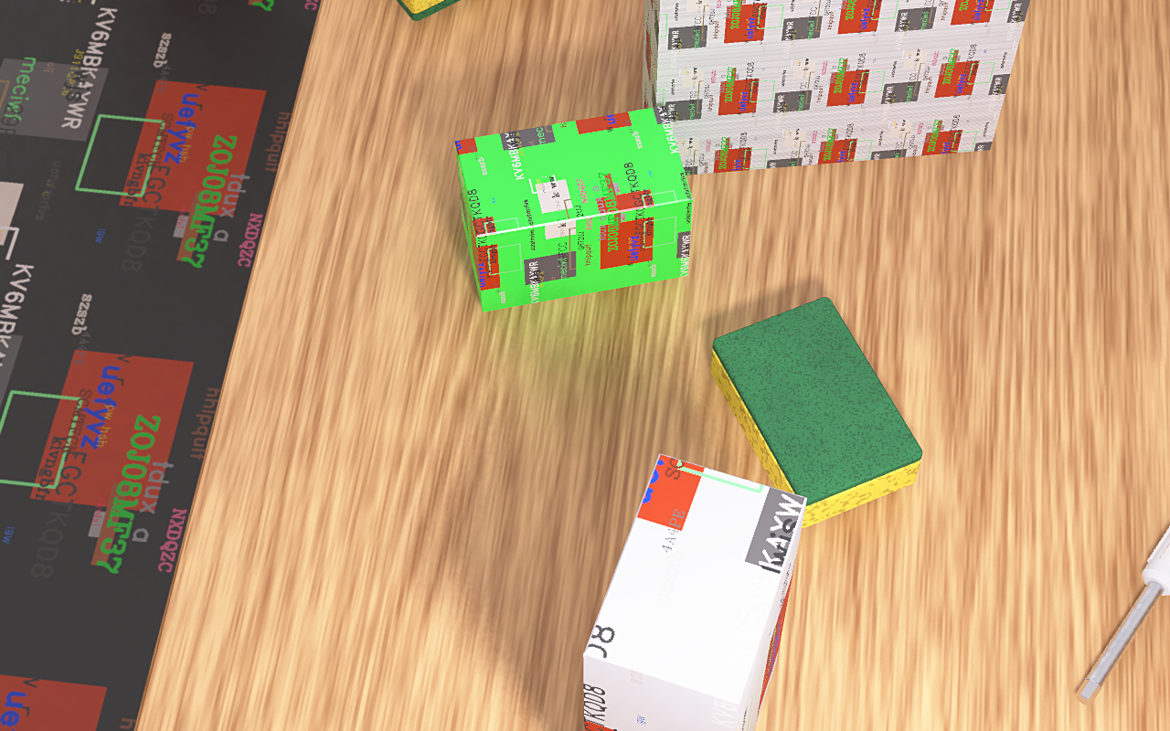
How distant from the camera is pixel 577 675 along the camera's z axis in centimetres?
101.0

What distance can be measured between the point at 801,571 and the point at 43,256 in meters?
1.31

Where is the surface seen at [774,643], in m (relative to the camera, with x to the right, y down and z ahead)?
(0.088, 0.129, 0.947)

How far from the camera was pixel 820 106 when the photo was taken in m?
1.13

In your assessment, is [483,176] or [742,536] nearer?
[742,536]

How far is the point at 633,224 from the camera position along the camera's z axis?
1081 millimetres

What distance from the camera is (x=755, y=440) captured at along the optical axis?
1.06 m

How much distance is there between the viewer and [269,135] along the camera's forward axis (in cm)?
222.3

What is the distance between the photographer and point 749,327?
1.08 m

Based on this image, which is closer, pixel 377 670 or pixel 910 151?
pixel 377 670

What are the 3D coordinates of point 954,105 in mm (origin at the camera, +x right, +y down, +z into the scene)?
(206, -145, 1140)

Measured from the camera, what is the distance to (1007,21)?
3.553ft

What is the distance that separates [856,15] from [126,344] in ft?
3.92

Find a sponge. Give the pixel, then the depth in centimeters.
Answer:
(815, 410), 105.2 centimeters

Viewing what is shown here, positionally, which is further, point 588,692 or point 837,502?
point 837,502

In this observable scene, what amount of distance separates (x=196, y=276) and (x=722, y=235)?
42.92 inches

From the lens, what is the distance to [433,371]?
110.3cm

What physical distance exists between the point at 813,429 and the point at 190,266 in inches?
47.89
